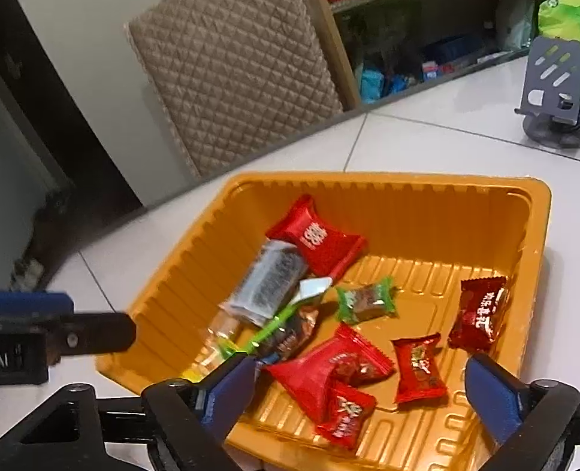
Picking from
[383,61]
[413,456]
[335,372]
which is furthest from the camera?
[383,61]

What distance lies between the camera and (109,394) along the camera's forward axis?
1.210 ft

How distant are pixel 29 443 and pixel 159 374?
0.270 meters

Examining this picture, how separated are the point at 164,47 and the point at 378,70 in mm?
550

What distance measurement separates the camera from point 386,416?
0.254 meters

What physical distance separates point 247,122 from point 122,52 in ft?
1.576

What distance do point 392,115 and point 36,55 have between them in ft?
9.250

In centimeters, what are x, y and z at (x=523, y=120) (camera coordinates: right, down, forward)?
(24.0, -12.4, 41.1)

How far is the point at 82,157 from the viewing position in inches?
113.94

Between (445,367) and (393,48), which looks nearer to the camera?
(445,367)

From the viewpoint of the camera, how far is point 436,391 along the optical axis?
240 mm

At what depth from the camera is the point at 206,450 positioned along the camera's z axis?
69mm

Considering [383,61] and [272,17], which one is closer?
[272,17]

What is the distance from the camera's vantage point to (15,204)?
2476 mm

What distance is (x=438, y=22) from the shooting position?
1.212 metres

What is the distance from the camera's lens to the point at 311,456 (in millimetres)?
190

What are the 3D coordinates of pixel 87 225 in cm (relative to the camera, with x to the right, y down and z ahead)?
(-119.6, -6.8, 244.5)

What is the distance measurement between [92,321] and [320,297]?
0.162m

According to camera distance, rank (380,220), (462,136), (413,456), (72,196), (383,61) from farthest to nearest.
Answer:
1. (72,196)
2. (383,61)
3. (462,136)
4. (380,220)
5. (413,456)

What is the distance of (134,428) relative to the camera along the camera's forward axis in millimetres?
86

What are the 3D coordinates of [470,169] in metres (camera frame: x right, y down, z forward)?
(0.167, -0.063, 0.392)

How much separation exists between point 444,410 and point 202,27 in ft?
3.294

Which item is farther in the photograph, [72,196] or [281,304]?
[72,196]
